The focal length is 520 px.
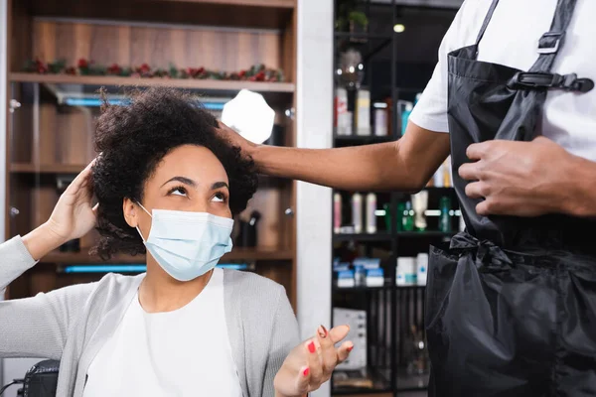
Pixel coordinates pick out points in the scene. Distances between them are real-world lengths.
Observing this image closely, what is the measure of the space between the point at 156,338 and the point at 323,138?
190 centimetres

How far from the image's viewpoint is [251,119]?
286 centimetres

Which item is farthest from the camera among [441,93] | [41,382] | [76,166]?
[76,166]

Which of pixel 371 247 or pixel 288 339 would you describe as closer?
pixel 288 339

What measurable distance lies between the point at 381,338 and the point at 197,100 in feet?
7.96

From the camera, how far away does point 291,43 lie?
316 cm

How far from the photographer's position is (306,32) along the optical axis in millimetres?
3014

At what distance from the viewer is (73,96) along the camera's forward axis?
301 centimetres

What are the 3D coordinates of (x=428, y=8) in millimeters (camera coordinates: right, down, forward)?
(949, -1382, 3748)

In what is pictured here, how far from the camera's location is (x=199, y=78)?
3021mm

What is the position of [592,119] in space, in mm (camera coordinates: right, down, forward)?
(472, -127, 828)

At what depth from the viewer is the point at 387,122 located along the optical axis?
328 cm

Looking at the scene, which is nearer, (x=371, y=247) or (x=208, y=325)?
(x=208, y=325)

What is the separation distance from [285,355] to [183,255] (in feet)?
1.21

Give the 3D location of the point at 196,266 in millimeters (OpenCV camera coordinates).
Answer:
(-262, 175, 1329)

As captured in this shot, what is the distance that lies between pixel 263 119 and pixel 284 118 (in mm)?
238

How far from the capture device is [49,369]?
4.63 feet

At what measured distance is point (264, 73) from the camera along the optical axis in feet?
10.2

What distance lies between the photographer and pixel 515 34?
3.07 ft

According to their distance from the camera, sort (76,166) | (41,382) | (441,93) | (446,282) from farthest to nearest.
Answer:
(76,166) → (41,382) → (441,93) → (446,282)

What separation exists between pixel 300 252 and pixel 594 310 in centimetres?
232

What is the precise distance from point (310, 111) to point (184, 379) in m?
2.01

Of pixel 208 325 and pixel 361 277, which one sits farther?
pixel 361 277
